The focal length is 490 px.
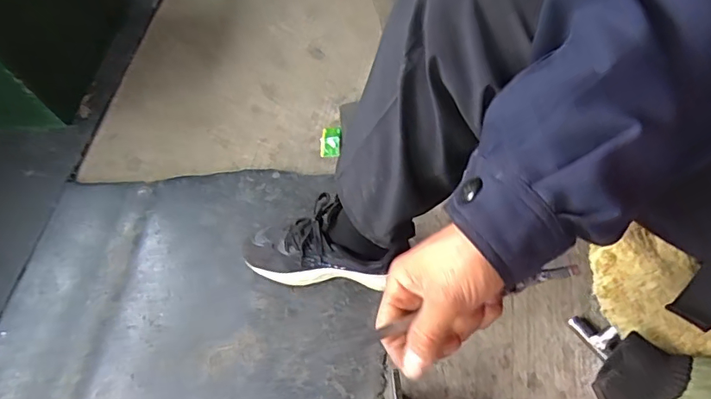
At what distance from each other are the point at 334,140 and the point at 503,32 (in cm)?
51.2

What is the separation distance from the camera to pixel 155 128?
0.921 metres

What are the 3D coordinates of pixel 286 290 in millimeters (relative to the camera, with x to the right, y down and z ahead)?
(-104, 136, 736)

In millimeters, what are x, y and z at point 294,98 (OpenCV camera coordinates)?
(-115, -190, 926)

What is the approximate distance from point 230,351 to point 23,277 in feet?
1.212

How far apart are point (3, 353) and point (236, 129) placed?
0.497 metres

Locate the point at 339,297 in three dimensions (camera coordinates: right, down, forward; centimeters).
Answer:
(-2.3, 14.4, 72.2)

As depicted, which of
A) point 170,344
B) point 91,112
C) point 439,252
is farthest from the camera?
point 91,112

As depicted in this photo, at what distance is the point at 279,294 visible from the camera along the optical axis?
73.7 centimetres

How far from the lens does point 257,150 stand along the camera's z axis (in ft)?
2.875

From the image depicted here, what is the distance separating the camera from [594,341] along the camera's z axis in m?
0.619

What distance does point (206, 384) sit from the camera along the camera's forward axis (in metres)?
0.683

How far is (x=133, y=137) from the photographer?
35.85 inches

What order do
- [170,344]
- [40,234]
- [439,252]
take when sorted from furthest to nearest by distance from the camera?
[40,234], [170,344], [439,252]

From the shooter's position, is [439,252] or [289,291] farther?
[289,291]

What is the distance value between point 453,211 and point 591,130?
10.1 centimetres

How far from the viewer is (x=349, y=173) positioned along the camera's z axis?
600 millimetres

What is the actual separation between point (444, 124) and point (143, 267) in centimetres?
55.9

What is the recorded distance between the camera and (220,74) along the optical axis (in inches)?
38.24

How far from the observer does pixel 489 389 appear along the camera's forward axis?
0.633m

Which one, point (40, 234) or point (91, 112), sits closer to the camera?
point (40, 234)

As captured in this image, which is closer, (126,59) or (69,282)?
(69,282)

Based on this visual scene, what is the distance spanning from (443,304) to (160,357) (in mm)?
541
